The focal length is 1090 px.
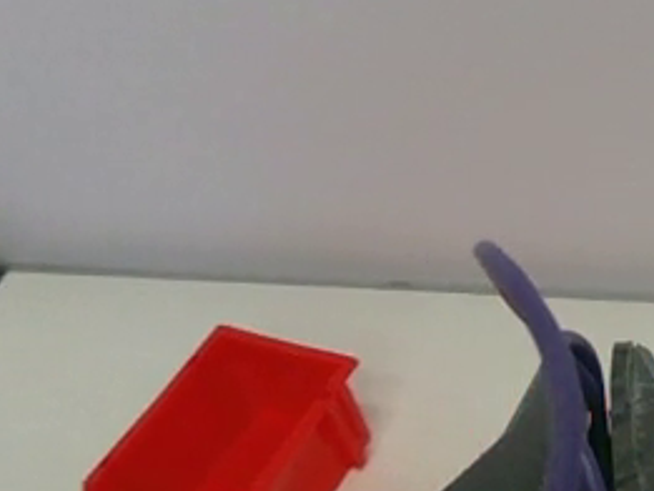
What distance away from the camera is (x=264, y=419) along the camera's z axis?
81.7 centimetres

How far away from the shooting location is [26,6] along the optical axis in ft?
2.818

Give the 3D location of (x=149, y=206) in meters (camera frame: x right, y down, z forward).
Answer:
(-0.140, -0.033, 0.969)

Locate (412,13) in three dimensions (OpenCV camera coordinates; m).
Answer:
(0.058, -0.153, 0.720)

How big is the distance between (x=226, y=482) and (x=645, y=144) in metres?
0.375

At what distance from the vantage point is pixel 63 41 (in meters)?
0.869

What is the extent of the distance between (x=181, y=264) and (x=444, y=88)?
34.5 cm

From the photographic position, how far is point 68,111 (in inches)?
36.31

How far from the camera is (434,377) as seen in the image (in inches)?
32.17

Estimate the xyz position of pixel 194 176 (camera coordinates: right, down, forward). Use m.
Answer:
(-0.099, -0.055, 0.920)

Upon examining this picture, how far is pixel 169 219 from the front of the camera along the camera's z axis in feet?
3.191

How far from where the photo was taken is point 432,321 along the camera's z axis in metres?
0.865

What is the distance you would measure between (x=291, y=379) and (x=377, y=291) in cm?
15.7

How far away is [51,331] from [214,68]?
305mm

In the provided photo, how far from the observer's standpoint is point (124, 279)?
103.1 centimetres

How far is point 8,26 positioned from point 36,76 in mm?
44

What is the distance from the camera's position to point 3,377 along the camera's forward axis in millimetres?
976

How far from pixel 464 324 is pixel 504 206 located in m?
0.103
